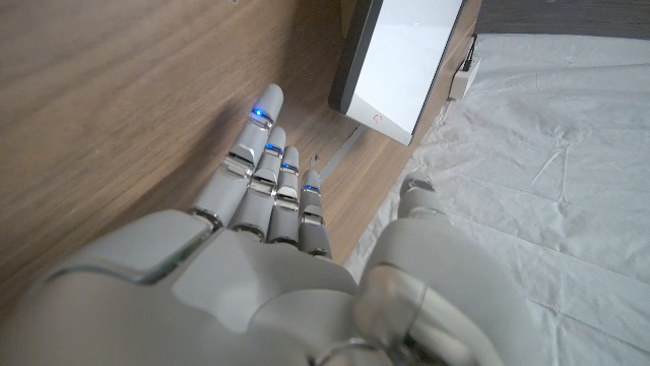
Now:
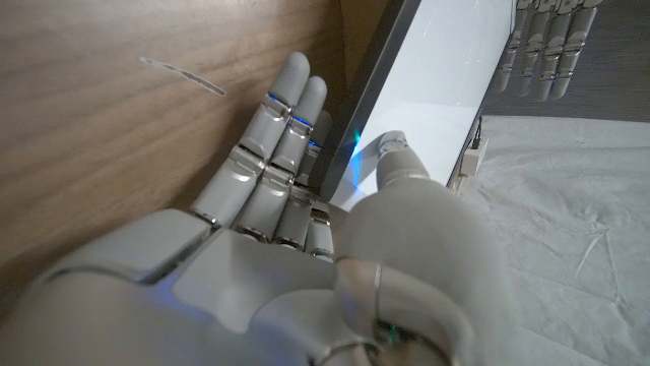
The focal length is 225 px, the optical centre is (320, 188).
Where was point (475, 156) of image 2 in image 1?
[465, 78]
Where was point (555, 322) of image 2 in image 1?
[507, 219]
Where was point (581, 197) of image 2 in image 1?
[554, 117]
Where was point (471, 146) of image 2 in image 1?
[463, 68]
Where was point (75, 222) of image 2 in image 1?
[145, 110]
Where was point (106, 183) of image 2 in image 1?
[160, 80]
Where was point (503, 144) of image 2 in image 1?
[494, 66]
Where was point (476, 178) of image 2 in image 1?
[464, 102]
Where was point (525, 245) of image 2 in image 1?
[496, 161]
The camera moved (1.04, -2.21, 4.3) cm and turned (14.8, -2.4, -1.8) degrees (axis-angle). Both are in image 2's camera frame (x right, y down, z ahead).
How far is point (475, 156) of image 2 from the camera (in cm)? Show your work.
In image 1: (465, 78)
Lens distortion: small, but non-square pixels can throw off triangulation
Estimated depth ≈ 71.8 cm
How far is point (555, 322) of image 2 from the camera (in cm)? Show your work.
In image 1: (507, 219)
Lens distortion: small, but non-square pixels can throw off triangulation
Estimated depth ≈ 39.7 cm
